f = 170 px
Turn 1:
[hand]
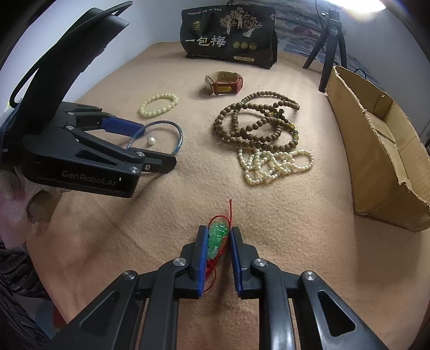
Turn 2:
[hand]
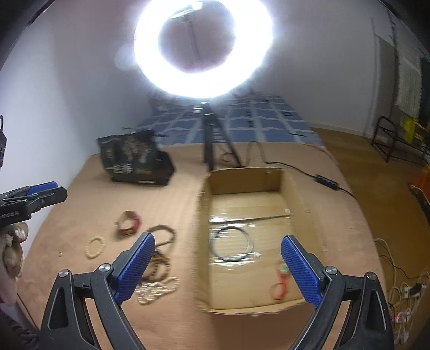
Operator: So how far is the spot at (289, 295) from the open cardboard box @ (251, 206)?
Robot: 19.1 cm.
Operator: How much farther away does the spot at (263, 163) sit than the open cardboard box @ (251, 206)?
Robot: 12.5 cm.
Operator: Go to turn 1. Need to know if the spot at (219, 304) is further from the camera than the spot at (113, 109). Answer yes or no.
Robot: No.
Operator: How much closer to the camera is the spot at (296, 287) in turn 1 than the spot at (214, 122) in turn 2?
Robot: 28.1 cm.
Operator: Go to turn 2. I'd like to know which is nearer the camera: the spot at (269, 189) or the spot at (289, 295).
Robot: The spot at (289, 295).
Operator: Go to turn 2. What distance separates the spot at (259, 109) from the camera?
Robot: 91.4 cm.
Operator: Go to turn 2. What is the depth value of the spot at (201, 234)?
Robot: 24.7 cm.
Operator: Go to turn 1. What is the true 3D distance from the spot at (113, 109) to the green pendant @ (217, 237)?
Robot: 28.4 cm.
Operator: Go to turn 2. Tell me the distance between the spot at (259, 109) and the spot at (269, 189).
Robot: 74.9 cm.
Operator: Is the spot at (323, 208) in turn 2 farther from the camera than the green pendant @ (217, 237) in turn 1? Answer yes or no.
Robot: Yes.
